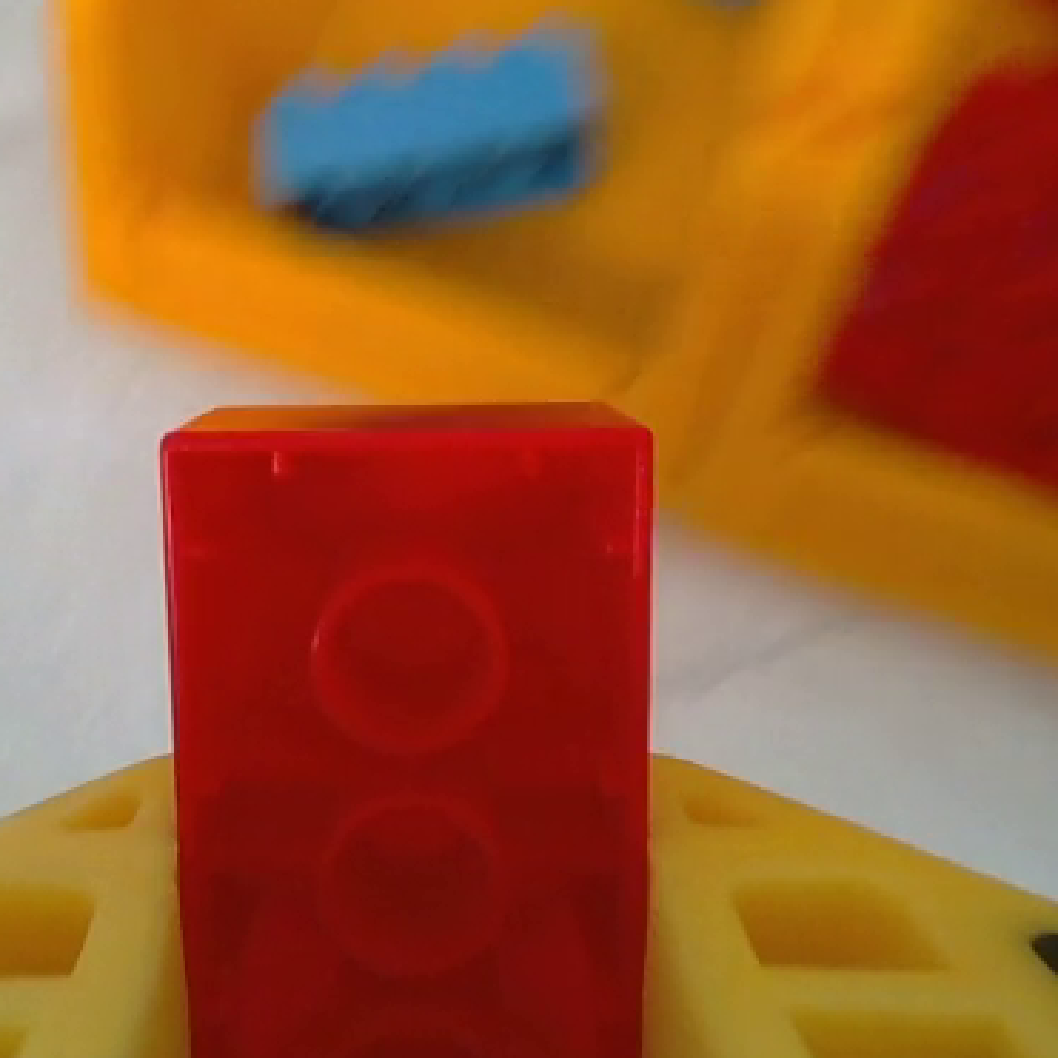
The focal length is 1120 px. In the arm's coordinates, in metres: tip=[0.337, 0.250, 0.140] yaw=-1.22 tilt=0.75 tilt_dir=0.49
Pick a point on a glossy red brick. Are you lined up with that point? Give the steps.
Glossy red brick: at (409, 708)
Where the gripper would land if it went straight down: (412, 820)
Error right in the picture ≈ 0.004 m
Error up in the picture ≈ 0.009 m
Picture right, in the arm's axes = (cos(yaw), sin(yaw)) = (cos(-1.22), sin(-1.22)) = (0.344, -0.939)
Picture up, in the arm's axes = (-sin(yaw), cos(yaw)) = (0.939, 0.344)
Move = error right × picture right + error up × picture up = 0.004 × (0.344, -0.939) + 0.009 × (0.939, 0.344) = (0.010, -0.001) m
Goal = tip + move = (0.337, 0.250) + (0.010, -0.001) = (0.347, 0.249) m
Length of the move = √(0.010² + (-0.001)²) = 0.010 m
Lined up (within 0.02 m)? 0.010 < 0.02, so yes
